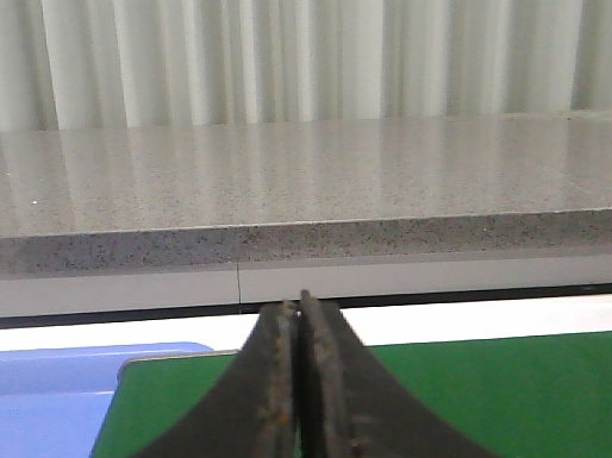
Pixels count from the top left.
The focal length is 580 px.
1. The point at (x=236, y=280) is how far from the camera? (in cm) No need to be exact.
It's 59cm away.
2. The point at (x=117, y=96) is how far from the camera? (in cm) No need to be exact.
It's 112cm away.
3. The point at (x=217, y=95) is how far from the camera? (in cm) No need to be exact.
It's 113cm away.
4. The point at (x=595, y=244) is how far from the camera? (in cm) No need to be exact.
It's 60cm away.
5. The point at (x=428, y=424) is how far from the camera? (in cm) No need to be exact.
It's 8cm away.
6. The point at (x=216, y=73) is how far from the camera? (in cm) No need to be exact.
It's 111cm away.
